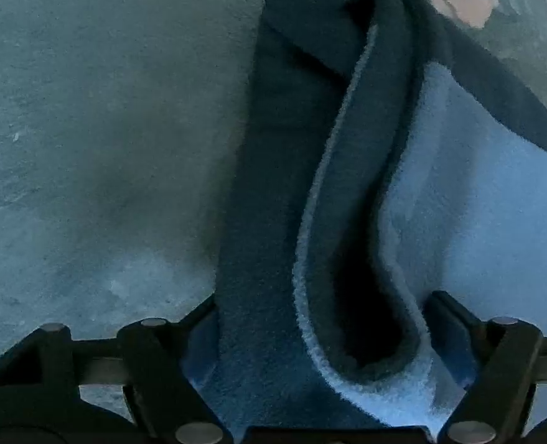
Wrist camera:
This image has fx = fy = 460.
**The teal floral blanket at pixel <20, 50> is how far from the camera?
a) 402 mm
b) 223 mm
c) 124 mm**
c

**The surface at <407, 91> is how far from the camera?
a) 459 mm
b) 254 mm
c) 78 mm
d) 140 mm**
d

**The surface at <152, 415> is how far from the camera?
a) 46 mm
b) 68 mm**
b

